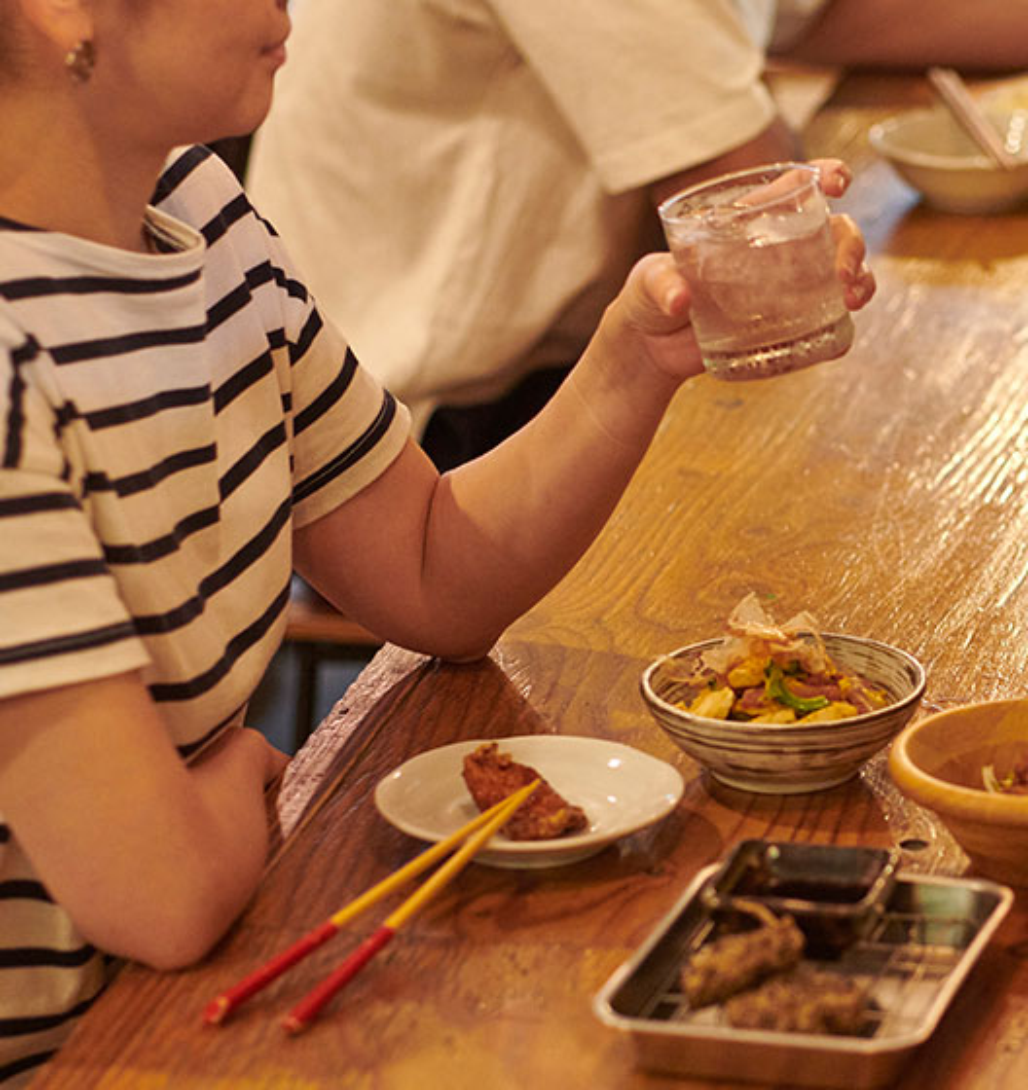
Operator: Work out how far the white plate at (x=569, y=773) is from the camera's viewpoint.
Robot: Around 1.41 meters.
Operator: Is the stir-fried vegetable dish at (x=773, y=674) out past 3 meters from the camera? (Y/N)
Robot: N
Operator: i need the depth for the ceramic bowl at (x=797, y=740)
Robot: 1.36 meters, roughly.
Operator: Tell me the distance from the viewpoint to the metal tray at (x=875, y=958).
Robot: It's 1.20 meters away.
Operator: Distance of point (x=567, y=837) from the lens?
Robot: Roughly 1.34 meters from the viewpoint.
